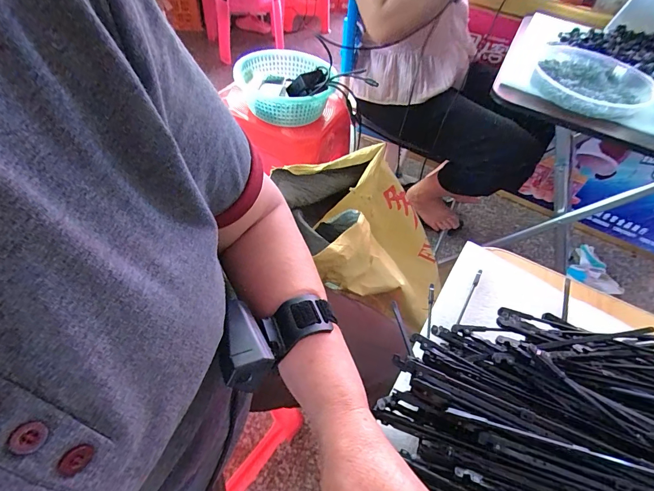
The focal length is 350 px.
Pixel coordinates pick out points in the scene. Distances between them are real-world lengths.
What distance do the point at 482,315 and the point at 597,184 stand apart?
137.0 centimetres

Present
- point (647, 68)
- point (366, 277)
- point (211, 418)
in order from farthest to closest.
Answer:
point (647, 68) → point (366, 277) → point (211, 418)

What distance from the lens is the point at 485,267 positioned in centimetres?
37.2

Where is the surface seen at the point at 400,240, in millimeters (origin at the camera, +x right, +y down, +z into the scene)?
(171, -11, 824)

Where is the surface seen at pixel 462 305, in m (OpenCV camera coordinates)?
(0.135, 0.060, 0.351)

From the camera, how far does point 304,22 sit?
2477mm

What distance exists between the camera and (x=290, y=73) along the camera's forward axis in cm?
94.7

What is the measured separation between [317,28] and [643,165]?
2137 millimetres

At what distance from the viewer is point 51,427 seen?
0.503 feet

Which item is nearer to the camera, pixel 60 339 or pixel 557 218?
pixel 60 339

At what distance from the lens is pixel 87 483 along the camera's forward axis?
0.16 meters

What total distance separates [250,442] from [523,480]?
0.81 m

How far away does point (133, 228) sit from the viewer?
180 mm

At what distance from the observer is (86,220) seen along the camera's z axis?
15.9cm

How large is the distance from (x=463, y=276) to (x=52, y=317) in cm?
33.3

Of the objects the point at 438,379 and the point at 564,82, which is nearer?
the point at 438,379

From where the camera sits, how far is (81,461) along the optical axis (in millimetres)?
160

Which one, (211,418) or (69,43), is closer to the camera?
(69,43)

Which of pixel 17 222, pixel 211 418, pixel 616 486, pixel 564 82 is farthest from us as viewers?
pixel 564 82

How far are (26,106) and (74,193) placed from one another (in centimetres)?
3.7

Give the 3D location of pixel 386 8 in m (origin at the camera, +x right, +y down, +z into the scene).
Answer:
(0.138, -0.552, 0.825)

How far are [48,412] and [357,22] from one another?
3.406 ft

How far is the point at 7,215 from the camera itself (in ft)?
0.43
